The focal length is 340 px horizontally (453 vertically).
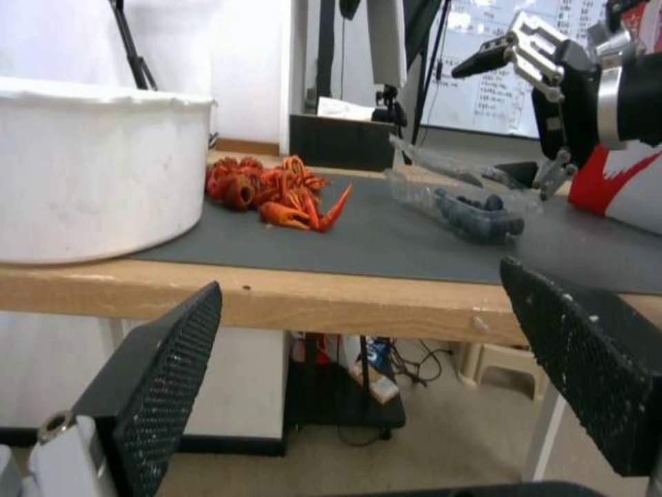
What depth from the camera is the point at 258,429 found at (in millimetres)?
1074

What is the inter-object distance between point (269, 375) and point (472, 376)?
956mm

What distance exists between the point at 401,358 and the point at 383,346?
17.4 cm

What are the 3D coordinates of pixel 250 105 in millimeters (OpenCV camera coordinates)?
(-186, -259, 788)

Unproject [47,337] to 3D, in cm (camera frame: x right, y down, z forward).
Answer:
(-83.3, 18.9, 97.9)

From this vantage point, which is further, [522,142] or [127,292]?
[522,142]

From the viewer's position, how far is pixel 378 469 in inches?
43.24

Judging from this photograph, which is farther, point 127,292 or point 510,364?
point 510,364

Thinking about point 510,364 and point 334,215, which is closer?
point 334,215

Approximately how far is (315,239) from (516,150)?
2.961m

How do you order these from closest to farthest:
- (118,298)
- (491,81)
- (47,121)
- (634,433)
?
(634,433) < (47,121) < (118,298) < (491,81)

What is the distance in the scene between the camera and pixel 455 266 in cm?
29.8

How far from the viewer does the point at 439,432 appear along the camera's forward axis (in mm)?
1250

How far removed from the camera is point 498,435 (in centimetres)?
126.8

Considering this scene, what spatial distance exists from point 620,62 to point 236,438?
1.117m

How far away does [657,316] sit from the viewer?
0.864ft

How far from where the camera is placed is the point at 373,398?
1240mm

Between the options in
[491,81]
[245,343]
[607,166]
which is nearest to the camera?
[607,166]

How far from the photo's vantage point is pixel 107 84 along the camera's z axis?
0.781 metres

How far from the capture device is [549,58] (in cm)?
28.2

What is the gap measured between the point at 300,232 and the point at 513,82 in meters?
2.687

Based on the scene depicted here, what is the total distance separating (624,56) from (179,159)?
367mm

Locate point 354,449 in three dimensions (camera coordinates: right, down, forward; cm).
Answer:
(8.3, 50.9, 115.4)
